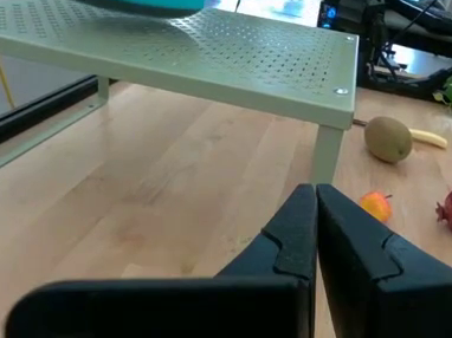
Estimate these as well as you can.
Prompt: With pixel columns counted from the left edge, is the kiwi's column minus the centre column negative or positive?
Response: Positive

Prompt: After a top-bottom mirror of this image, would the kiwi sit in the left or right half?
Response: Right

